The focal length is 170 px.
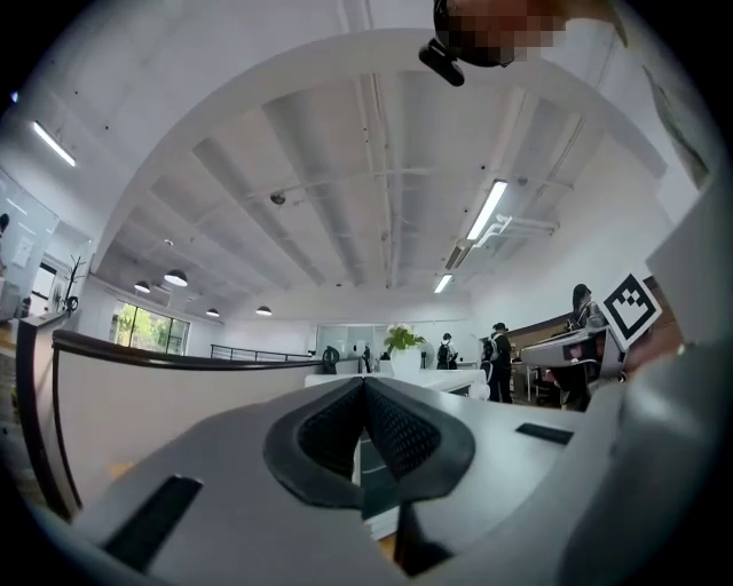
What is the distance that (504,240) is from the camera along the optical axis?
313.1 cm

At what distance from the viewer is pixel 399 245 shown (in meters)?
3.795

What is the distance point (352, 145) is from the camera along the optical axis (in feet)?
6.446

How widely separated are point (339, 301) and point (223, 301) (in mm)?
4990

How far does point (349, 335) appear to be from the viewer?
5.981 metres

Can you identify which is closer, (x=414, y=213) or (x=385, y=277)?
(x=414, y=213)

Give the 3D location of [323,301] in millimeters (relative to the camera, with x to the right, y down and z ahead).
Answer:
(-1383, 275, 6109)

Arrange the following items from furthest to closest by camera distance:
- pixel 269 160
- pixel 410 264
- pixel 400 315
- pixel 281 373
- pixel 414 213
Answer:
1. pixel 400 315
2. pixel 410 264
3. pixel 414 213
4. pixel 269 160
5. pixel 281 373

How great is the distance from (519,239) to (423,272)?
2.702m

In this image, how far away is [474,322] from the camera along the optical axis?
5249mm

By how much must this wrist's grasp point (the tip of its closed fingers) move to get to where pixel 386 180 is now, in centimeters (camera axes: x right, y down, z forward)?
(33.7, -166.6, 206.9)

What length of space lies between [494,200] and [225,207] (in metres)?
4.767

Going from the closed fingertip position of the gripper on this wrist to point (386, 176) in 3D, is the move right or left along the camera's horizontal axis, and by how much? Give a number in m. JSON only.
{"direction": "right", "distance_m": 0.331}

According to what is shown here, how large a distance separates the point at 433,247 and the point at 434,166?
2153 mm

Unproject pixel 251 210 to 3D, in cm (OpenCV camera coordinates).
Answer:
(-226.1, -172.1, 298.4)

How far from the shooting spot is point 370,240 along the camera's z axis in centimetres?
408.9

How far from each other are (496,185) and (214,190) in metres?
4.568

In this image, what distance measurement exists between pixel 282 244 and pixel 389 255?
108.18 inches

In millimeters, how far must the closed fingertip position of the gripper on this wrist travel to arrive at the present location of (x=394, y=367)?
388

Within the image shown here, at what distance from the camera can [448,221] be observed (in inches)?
122.07

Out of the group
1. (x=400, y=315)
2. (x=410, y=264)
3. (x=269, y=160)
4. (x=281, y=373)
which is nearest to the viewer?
(x=281, y=373)

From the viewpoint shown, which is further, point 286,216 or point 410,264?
point 410,264

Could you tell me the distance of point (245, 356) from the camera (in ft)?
17.791

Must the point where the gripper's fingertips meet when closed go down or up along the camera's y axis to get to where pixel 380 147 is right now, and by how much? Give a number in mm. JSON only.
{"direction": "up", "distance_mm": 1868}

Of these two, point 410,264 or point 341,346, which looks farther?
point 341,346

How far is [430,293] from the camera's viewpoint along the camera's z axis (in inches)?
232.01

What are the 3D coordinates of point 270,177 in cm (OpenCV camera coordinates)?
(-156.9, -200.4, 245.0)
